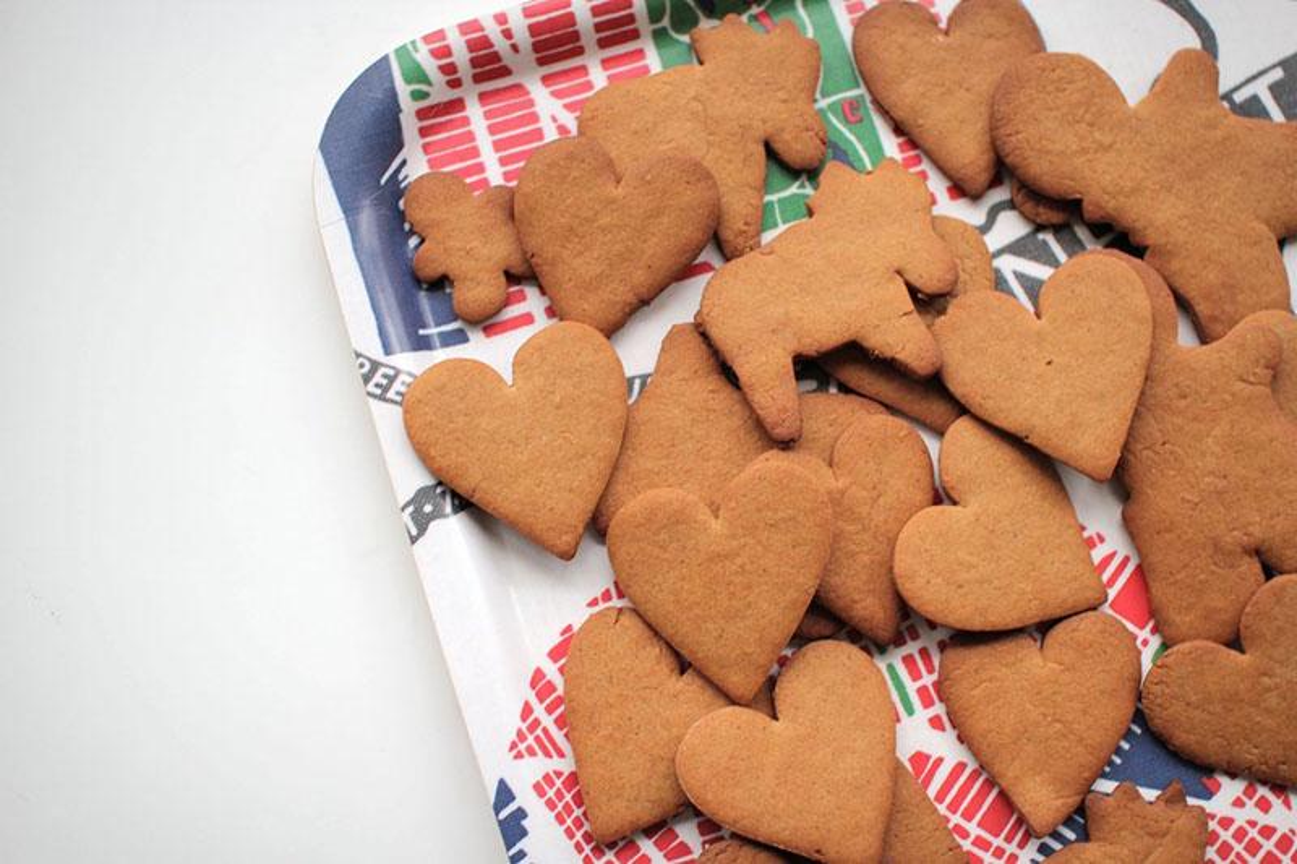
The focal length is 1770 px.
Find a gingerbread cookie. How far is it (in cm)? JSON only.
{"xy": [830, 289], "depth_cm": 49.3}
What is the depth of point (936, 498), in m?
0.499
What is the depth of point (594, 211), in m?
0.497
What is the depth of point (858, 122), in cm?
52.3
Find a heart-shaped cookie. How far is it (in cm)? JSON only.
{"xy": [727, 568], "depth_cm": 47.6}
